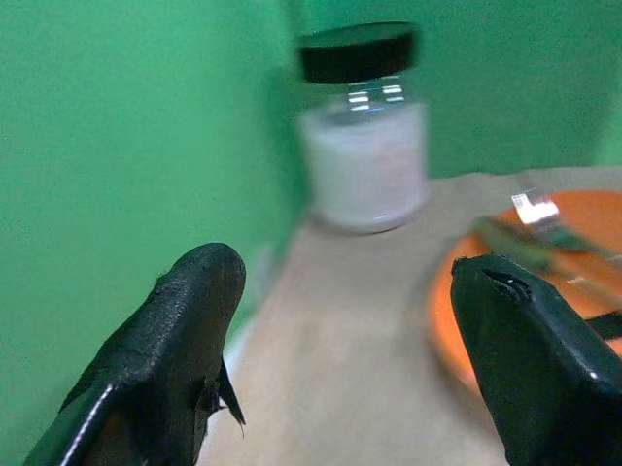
- the point at x=550, y=109 depth beyond the point at x=407, y=296: 7.3 centimetres
- the point at x=397, y=84 depth beyond the point at x=134, y=130: 10.5 centimetres
- the point at x=592, y=153 depth beyond the point at x=330, y=128: 7.5 centimetres
- distance from the point at x=278, y=328 to the point at x=134, y=130: 15.9 centimetres
- the point at x=278, y=328 depth from viewpoint: 27.6 centimetres
- dist the point at x=407, y=296 to the point at x=592, y=153: 25.0 centimetres
